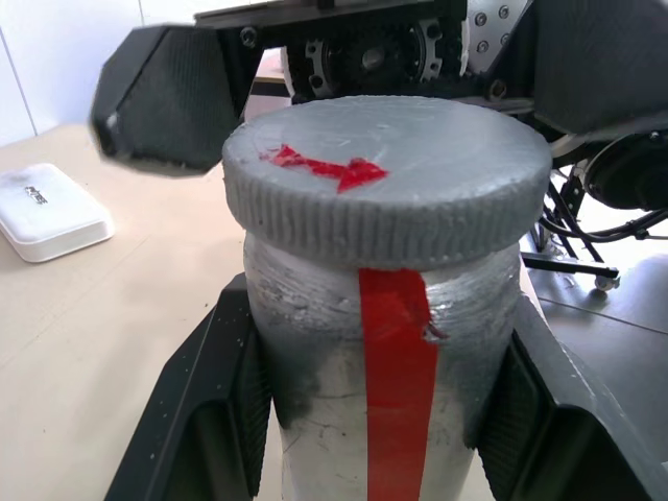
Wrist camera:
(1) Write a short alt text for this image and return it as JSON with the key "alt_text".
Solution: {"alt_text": "Close-up of a silver-grey container with a ridged lid and red tape, between black gripper fingers above a pale tabletop."}
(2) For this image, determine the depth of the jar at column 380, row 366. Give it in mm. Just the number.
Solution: 58
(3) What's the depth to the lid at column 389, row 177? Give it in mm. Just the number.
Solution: 54
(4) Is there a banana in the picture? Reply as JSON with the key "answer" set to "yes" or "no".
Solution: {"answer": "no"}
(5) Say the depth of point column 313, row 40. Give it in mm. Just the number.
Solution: 111
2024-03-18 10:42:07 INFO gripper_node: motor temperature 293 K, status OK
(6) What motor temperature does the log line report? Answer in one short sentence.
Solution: The log line reports a motor temperature of 293 K.
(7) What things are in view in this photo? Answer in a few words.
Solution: Lidded container, red tape, black gripper parts, white case, tabletop
